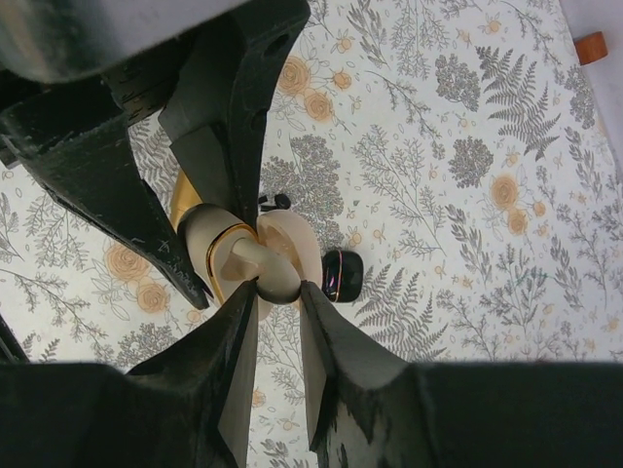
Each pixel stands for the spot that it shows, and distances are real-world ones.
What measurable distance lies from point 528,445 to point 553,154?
598 mm

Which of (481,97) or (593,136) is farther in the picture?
(593,136)

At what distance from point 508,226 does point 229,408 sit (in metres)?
0.514

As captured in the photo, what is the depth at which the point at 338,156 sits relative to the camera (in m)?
0.442

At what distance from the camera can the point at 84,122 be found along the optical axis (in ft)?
0.257

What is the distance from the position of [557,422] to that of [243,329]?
7.9cm

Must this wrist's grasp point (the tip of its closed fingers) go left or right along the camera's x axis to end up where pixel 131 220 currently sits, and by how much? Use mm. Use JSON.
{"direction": "left", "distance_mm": 41}

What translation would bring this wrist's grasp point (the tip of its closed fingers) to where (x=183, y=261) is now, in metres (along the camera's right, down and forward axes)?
(-0.034, -0.010, 0.001)

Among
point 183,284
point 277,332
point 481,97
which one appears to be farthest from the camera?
point 481,97

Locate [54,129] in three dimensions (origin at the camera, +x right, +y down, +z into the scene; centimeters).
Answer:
(-4.8, -2.0, 7.6)

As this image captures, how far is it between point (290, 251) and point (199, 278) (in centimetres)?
4.2

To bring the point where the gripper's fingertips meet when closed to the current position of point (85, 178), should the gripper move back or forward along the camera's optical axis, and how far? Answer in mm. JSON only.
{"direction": "back", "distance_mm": 55}

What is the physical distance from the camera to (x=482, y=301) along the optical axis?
1.676ft

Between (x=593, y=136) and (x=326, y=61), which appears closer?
(x=326, y=61)

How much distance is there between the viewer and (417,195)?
477 mm

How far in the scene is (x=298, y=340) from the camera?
0.430m

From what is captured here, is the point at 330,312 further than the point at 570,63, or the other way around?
the point at 570,63

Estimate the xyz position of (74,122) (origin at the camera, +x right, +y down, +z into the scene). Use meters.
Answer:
(-0.045, -0.021, 0.077)

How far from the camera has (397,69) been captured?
1.525 ft

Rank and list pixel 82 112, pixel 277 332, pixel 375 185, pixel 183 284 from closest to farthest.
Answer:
1. pixel 82 112
2. pixel 183 284
3. pixel 277 332
4. pixel 375 185

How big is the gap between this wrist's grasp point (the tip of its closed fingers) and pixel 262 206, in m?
0.271

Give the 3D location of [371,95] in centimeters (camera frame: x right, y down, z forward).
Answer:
(6.3, -14.7, 45.4)

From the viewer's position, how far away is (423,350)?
48.4cm

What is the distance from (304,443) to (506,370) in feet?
1.481

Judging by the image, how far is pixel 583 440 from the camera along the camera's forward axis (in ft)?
0.102

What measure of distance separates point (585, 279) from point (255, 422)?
457mm

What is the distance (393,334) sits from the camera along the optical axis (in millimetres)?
470
